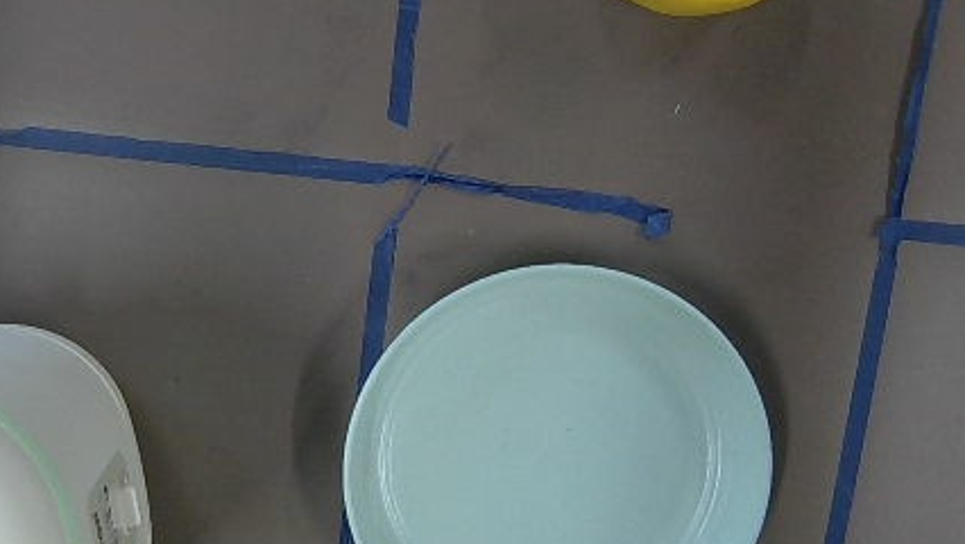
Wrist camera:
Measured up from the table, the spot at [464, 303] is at 18 mm.
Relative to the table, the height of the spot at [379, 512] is 18 mm.
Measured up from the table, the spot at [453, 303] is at 19 mm.
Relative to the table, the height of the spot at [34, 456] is 153 mm.
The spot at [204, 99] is 0 mm above the table.
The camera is 495 mm above the table.
